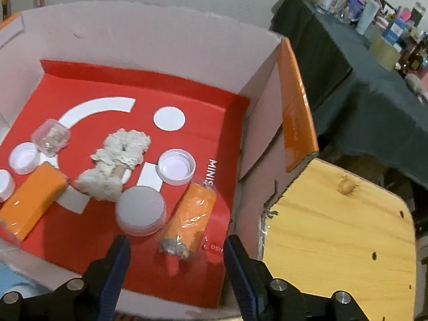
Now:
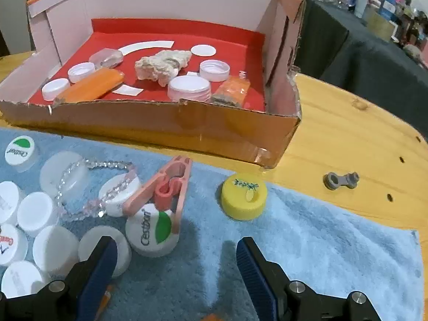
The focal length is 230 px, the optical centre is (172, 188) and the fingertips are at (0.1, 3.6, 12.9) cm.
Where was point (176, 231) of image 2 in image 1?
out of view
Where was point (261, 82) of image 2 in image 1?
[234, 175]
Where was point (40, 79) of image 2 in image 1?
out of view
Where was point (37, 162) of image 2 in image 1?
out of view
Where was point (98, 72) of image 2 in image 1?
[39, 171]
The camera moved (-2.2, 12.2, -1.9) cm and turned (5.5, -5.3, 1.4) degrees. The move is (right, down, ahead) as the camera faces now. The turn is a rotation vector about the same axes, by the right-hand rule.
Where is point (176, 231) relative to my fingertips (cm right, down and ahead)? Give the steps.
Match in image 1: out of view, so can't triangulate
Estimated depth ~ 12.7 cm
Right of the camera = (x - centre x) * depth / focal length = (176 - 172) * 12.7 / 230 = 0.2 cm
Down from the camera = (y - centre y) * depth / focal length = (231 - 188) * 12.7 / 230 = 2.4 cm
Offset = (right, down, depth) - fingertips = (0.2, 2.4, 12.7) - (0.1, 3.6, 12.9) = (0.1, -1.2, -0.2) cm
Between the fingers? maybe
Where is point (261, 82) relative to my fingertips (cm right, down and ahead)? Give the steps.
Match in image 1: (234, 175)
Lens distortion: too large to triangulate
Estimated depth ~ 20.8 cm
Right of the camera ~ 9.3 cm
Down from the camera ~ -11.0 cm
Offset = (right, down, depth) - fingertips = (9.3, -11.0, 20.8) - (0.1, 3.6, 12.9) = (9.2, -14.6, 7.9) cm
Between the fingers? no
